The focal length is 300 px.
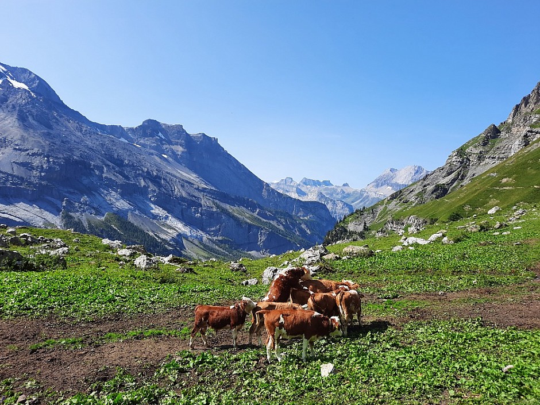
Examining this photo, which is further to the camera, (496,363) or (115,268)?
(115,268)

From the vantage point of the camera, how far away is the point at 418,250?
123ft

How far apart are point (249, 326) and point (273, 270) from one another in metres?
14.8

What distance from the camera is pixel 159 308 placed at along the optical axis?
74.7 feet

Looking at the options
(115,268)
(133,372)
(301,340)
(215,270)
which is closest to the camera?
(133,372)

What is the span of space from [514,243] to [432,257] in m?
9.86

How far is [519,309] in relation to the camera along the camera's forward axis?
17.7 metres

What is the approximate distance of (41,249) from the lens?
42.1m

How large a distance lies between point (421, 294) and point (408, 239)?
963 inches

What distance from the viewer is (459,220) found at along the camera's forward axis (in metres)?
60.7

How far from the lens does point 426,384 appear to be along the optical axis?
10203 millimetres

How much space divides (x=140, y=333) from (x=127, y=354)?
2860mm

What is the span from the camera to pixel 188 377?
1253cm

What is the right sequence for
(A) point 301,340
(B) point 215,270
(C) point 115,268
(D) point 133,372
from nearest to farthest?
(D) point 133,372 → (A) point 301,340 → (C) point 115,268 → (B) point 215,270

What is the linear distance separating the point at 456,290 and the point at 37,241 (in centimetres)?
5934

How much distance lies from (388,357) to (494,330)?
624cm

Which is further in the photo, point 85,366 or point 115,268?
point 115,268

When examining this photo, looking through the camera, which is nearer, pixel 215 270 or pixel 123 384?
pixel 123 384

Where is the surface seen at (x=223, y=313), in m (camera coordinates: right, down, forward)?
(-2.52, 5.99, 15.95)

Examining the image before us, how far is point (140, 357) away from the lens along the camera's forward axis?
47.1ft

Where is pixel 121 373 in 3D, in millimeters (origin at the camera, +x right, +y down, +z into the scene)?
(-6386, 7361, 12750)

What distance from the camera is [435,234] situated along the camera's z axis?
1747 inches

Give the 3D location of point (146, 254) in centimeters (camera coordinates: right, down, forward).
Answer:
(-1928, 814, 4619)
